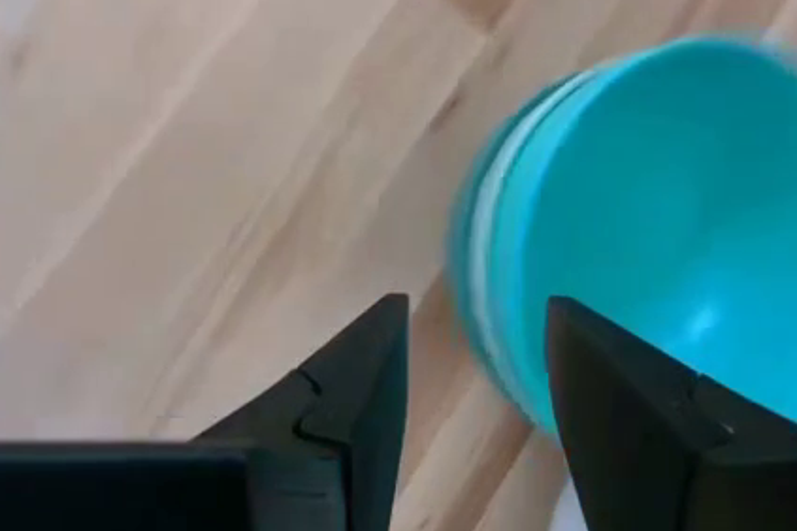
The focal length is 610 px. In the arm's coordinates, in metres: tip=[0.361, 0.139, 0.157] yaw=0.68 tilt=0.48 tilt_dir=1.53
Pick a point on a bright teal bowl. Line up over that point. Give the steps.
Bright teal bowl: at (688, 208)
Where the gripper would land: (332, 264)
Gap right in the picture ≈ 0.137 m
Gap up in the picture ≈ 0.024 m
Picture right, in the arm's axes = (cos(yaw), sin(yaw)) = (cos(0.68), sin(0.68)) = (0.778, 0.629)
Picture up, in the arm's axes = (-sin(yaw), cos(yaw)) = (-0.629, 0.778)
Move = gap right × picture right + gap up × picture up = 0.137 × (0.778, 0.629) + 0.024 × (-0.629, 0.778) = (0.091, 0.105) m
Goal = tip + move = (0.361, 0.139) + (0.091, 0.105) = (0.452, 0.244) m
Length of the move = √(0.091² + 0.105²) = 0.139 m
Already lined up (within 0.02 m)? 0.139 ≥ 0.02, so no
